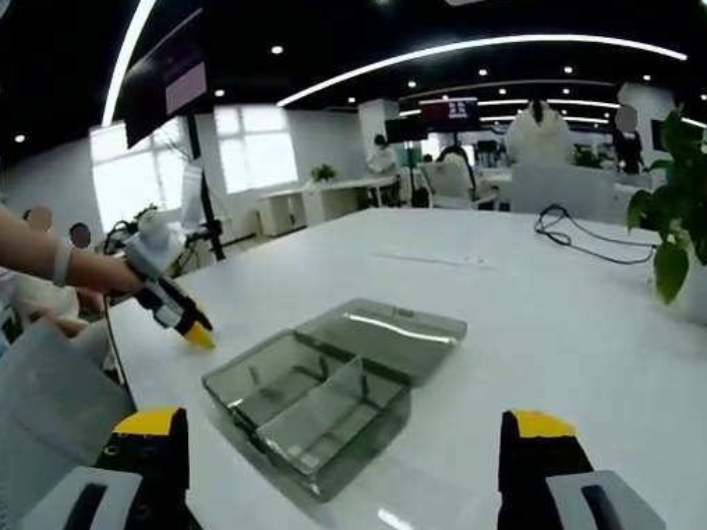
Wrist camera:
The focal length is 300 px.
1. How far is the spot at pixel (292, 314) away from the spot at pixel (159, 456) in feet?
1.3 ft
2. Could you tell me how far apart the spot at pixel (379, 123) and the spot at pixel (324, 166) really are in feet?
6.4 ft
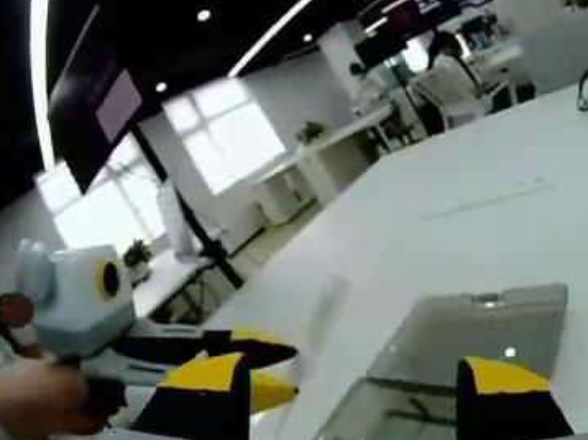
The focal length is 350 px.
3. How far is the spot at pixel (370, 56) away from the spot at pixel (577, 403) in feet?
13.0 ft
4. Could you tell me how far apart the spot at pixel (99, 127) and the spot at pixel (470, 301) really are in feet?
3.4 ft
